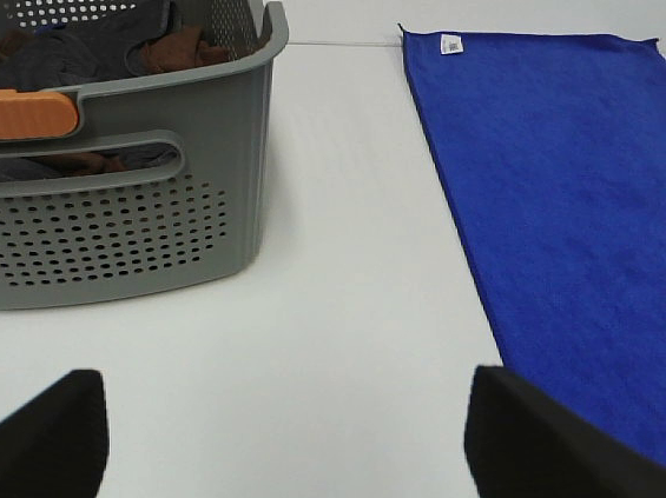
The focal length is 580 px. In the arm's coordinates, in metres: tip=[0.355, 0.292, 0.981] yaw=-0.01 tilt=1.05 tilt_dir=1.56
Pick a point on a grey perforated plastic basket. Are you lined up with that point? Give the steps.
Grey perforated plastic basket: pixel (35, 244)
Spot straight below the gripper: below the picture
Offset right in the picture ≈ -0.154 m
Offset up in the picture ≈ 0.187 m
Picture right, in the arm's axes = (cos(yaw), sin(yaw)) = (cos(-0.01), sin(-0.01)) = (1.000, -0.010)
Picture up, in the arm's axes = (-sin(yaw), cos(yaw)) = (0.010, 1.000)
Move = offset right * picture right + offset up * picture up = -0.154 * (1.000, -0.010) + 0.187 * (0.010, 1.000) = (-0.152, 0.189) m
Goal = tip + move = (0.355, 0.292) + (-0.152, 0.189) = (0.203, 0.481) m
Distance to move = sqrt((-0.152)^2 + 0.189^2) = 0.243 m
Lined up (within 0.02 m)? 0.243 >= 0.02, so no
